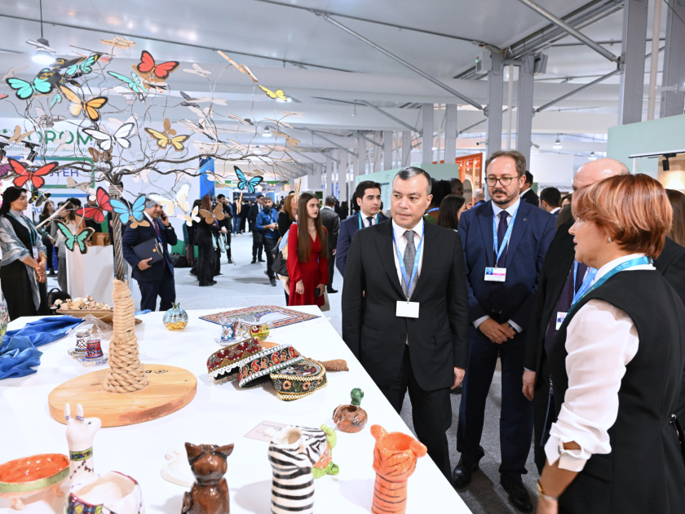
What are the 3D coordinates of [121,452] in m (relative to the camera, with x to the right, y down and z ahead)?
(-0.55, 0.49, 1.16)

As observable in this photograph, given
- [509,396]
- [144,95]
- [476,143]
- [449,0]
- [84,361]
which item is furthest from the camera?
[476,143]

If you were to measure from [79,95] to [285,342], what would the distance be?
49.0 inches

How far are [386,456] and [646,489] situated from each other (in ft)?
1.97

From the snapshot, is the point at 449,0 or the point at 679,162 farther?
the point at 449,0

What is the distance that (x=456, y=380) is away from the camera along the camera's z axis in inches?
80.6

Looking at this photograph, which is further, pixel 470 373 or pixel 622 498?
pixel 470 373

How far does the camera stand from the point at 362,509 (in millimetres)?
969

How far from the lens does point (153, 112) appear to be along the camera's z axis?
33.0 ft

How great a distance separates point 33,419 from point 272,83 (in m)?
7.28

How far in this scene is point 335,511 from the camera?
957 millimetres

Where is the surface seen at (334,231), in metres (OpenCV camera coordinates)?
(-0.09, -0.30, 5.53)

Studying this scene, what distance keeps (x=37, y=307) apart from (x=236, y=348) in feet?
11.1

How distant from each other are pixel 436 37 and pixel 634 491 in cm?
701

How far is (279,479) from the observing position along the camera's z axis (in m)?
0.83

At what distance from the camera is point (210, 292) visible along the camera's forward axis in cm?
692

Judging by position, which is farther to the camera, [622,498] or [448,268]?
[448,268]

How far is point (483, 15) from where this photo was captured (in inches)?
231

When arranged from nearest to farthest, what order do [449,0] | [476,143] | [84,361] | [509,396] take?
[84,361] → [509,396] → [449,0] → [476,143]

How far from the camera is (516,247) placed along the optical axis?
2.27 meters

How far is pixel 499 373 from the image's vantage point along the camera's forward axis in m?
3.88

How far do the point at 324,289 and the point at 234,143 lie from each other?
2.53 m

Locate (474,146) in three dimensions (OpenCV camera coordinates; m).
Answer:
(5.27, -4.43, 18.89)
